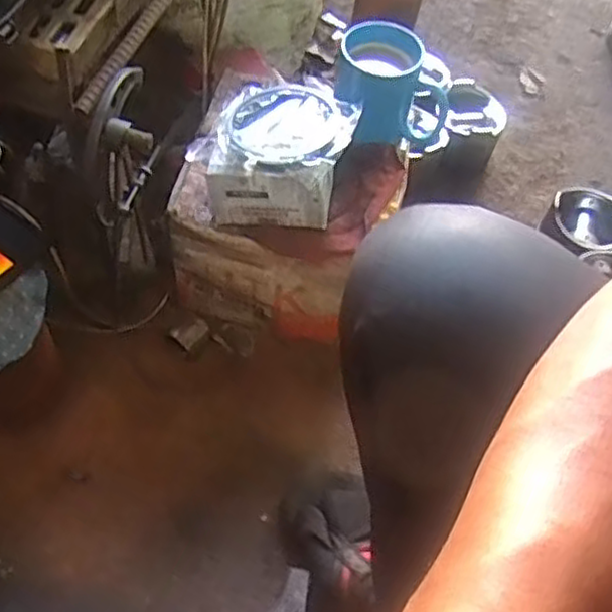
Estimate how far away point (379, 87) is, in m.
0.689
